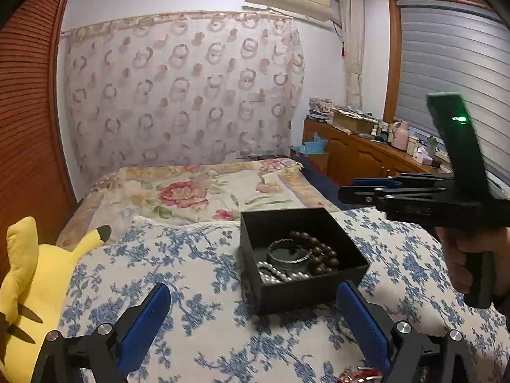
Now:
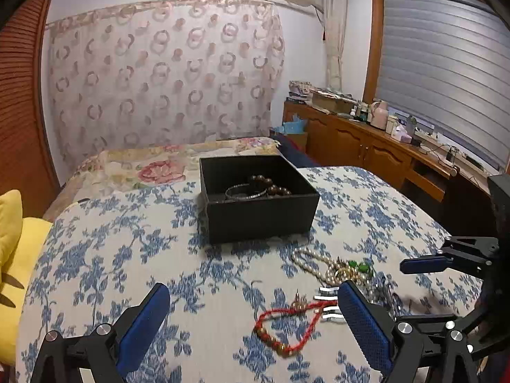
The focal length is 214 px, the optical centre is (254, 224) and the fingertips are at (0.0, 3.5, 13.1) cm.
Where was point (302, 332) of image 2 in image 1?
out of view
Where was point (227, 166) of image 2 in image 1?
[270, 221]
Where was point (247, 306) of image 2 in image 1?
[299, 381]
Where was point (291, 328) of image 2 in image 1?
out of view
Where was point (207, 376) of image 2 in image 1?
out of view
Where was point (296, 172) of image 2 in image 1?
[338, 226]
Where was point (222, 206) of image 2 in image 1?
[277, 286]
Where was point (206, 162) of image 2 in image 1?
[249, 217]
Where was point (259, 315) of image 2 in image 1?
out of view
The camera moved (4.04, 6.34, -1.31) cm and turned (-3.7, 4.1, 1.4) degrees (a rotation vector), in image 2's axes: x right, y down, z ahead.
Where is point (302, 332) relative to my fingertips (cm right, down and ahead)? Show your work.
In image 1: out of view, so can't triangulate
Depth: about 16.5 cm
Right of the camera: about 4.1 cm
Down from the camera: about 9.3 cm
From the fingertips = (right, down, depth) - fingertips = (4.1, 9.3, 16.5) - (0.0, 3.5, 13.1) = (4.1, 5.8, 3.4) cm
Between the fingers? no
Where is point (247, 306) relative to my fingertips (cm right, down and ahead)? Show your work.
In image 1: (299, 381)
Lens distortion: too large to triangulate
Depth: about 18.4 cm
Right of the camera: about -0.6 cm
Down from the camera: about 7.4 cm
From the fingertips = (right, down, depth) - fingertips = (-0.6, 7.4, 18.4) - (0.0, 3.5, 13.1) = (-0.6, 3.9, 5.3) cm
Between the fingers? no
